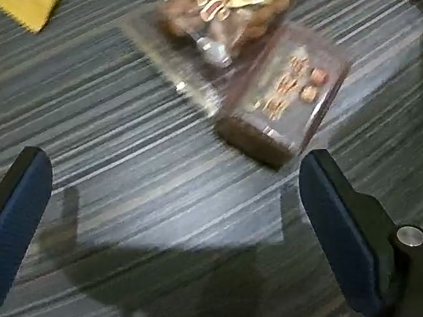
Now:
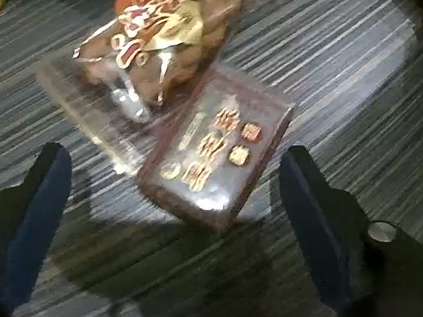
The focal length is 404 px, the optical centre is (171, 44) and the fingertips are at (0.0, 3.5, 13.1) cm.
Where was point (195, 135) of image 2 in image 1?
[272, 75]
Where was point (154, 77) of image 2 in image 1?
[233, 31]
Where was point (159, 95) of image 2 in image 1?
[236, 47]
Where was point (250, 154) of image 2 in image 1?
[318, 94]
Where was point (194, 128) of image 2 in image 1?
[271, 69]
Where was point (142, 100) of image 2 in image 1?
[225, 48]
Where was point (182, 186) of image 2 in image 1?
[262, 117]
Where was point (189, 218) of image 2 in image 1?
[264, 147]
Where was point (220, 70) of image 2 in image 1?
[292, 26]
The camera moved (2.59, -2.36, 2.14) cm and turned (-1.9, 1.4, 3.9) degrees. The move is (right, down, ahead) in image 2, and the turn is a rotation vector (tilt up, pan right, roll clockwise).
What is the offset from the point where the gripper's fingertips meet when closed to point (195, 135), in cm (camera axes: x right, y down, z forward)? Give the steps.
In image 1: (272, 75)
Lens distortion: small
Without the rotation = (272, 75) rotated by (1.9, -1.4, -3.9) degrees = (263, 55)
Disparity in y = 55 - 135 = -80 px
Pixels from centre = 55 - 44 = 11 px
Depth = (focal length · move down - pixels from centre · move ahead) / disparity = (404 · (-2.36) - 11 · 2.14) / (-80) = (-953.44 - 23.54) / (-80) = -976.98 / (-80) = 12.2 cm
Right of the camera = (x - centre x) · depth / focal length = (195 - 171) · 12.2 / 404 = 0.7 cm
Down from the camera = (y - centre y) · depth / focal length = (135 - 44) · 12.2 / 404 = 2.7 cm
From the fingertips = (right, down, depth) - fingertips = (0.7, 2.7, 12.2) - (0.0, 3.5, 13.1) = (0.7, -0.8, -0.9) cm
Between the fingers? yes
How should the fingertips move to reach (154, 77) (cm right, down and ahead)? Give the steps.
In image 1: (233, 31)
Lens distortion: small
Without the rotation = (233, 31) rotated by (1.9, -1.4, -3.9) degrees = (222, 14)
Disparity in x = 222 - 154 = 68 px
Pixels from centre = 222 - 171 = 51 px
Depth = (focal length · move right - pixels from centre · move ahead) / disparity = (404 · 2.59 - 51 · 2.14) / 68 = (1046.36 - 109.14) / 68 = 937.22 / 68 = 13.8 cm
Right of the camera = (x - centre x) · depth / focal length = (154 - 171) · 13.8 / 404 = -0.6 cm
Down from the camera = (y - centre y) · depth / focal length = (77 - 44) · 13.8 / 404 = 1.1 cm
From the fingertips = (right, down, depth) - fingertips = (-0.6, 1.1, 13.8) - (0.0, 3.5, 13.1) = (-0.6, -2.4, 0.7) cm
Between the fingers? no
